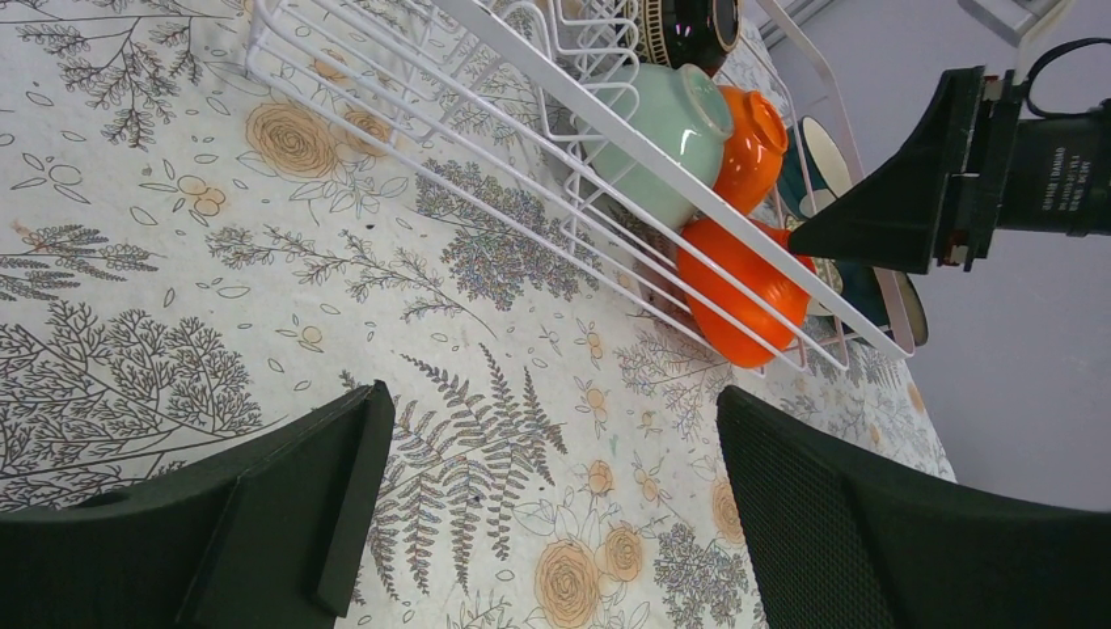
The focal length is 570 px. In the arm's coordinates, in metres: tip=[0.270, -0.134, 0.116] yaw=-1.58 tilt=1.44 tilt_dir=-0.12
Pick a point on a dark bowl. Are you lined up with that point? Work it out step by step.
Dark bowl: at (688, 26)
Spot straight below the gripper: (376, 473)
Error right in the image ≈ 0.128 m
Error up in the image ≈ 0.309 m
Image right, in the arm's axes = (cos(yaw), sin(yaw)) = (cos(-1.58), sin(-1.58)) = (-0.009, -1.000)
Image up, in the arm's axes = (-sin(yaw), cos(yaw)) = (1.000, -0.009)
Move = error right × image right + error up × image up = 0.128 × (-0.009, -1.000) + 0.309 × (1.000, -0.009) = (0.308, -0.131) m
Target = tip + move = (0.270, -0.134) + (0.308, -0.131) = (0.578, -0.265) m
Distance to move = √(0.308² + (-0.131)²) = 0.335 m
Lined up (within 0.02 m)? 0.335 ≥ 0.02, so no
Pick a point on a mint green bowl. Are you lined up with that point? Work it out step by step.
Mint green bowl: at (684, 121)
Spot straight below the gripper: (376, 473)
Error right in the image ≈ 0.118 m
Error up in the image ≈ 0.213 m
Image right, in the arm's axes = (cos(yaw), sin(yaw)) = (cos(-1.58), sin(-1.58)) = (-0.009, -1.000)
Image up, in the arm's axes = (-sin(yaw), cos(yaw)) = (1.000, -0.009)
Move = error right × image right + error up × image up = 0.118 × (-0.009, -1.000) + 0.213 × (1.000, -0.009) = (0.212, -0.120) m
Target = tip + move = (0.270, -0.134) + (0.212, -0.120) = (0.482, -0.254) m
Distance to move = √(0.212² + (-0.120)²) = 0.244 m
Lined up (within 0.02 m)? 0.244 ≥ 0.02, so no
